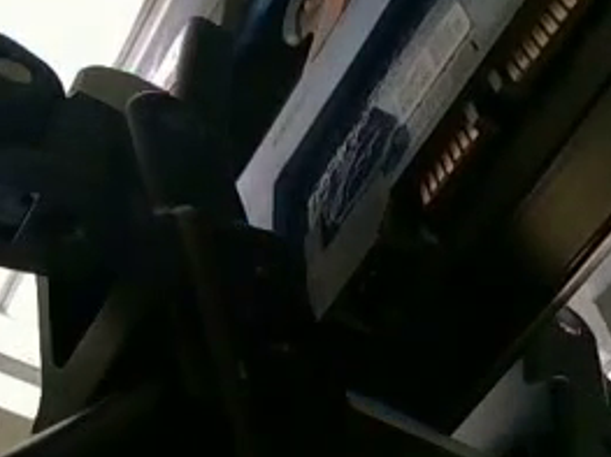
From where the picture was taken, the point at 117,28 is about 0.232 m away.
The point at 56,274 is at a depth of 0.110 m.
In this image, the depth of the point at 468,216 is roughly 0.087 m.
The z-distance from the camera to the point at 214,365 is 0.080 m.
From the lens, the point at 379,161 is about 0.098 m away.
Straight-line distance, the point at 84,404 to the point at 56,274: 0.021 m.
